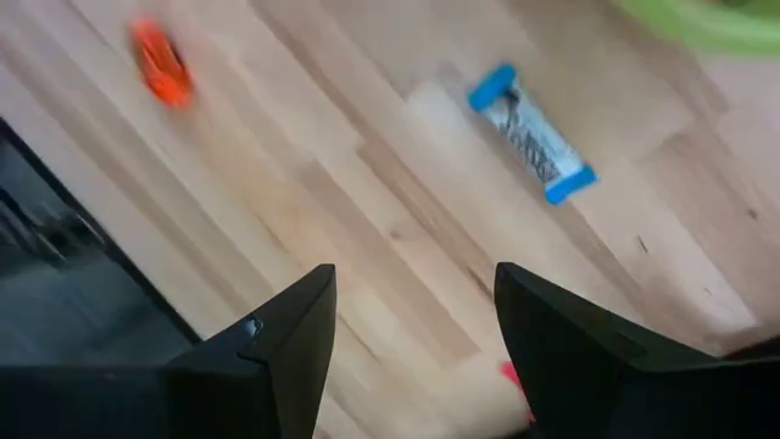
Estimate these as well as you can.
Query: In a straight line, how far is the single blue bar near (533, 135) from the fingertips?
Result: That's about 18.2 cm.
